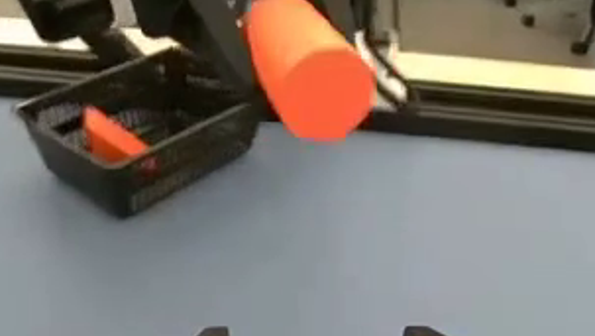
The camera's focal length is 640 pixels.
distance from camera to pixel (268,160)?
48.7 centimeters.
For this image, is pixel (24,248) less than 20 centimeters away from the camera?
No.
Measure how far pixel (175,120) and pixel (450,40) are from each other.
266.0 centimeters.
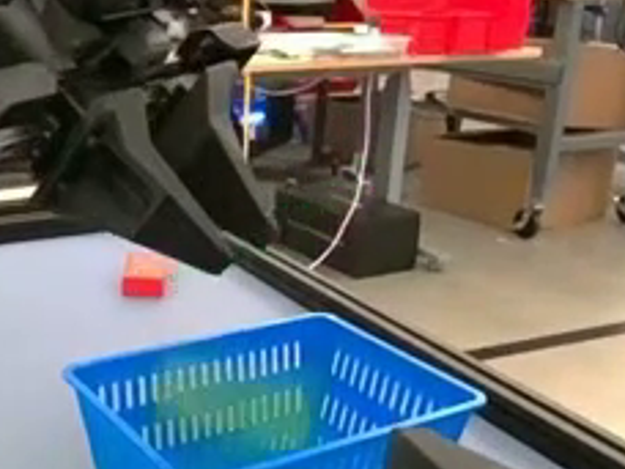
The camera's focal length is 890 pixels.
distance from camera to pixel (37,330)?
54.9 centimeters.
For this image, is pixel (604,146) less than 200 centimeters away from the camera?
No.
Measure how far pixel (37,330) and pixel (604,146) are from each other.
351.7 centimeters.
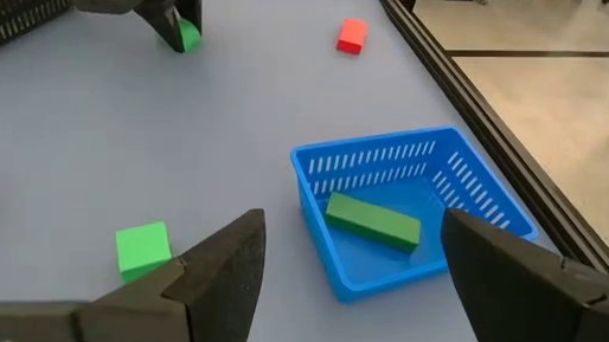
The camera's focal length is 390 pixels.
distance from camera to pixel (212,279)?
6.7 centimeters.
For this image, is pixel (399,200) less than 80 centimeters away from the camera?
Yes.
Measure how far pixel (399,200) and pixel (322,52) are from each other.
22.1 centimeters.
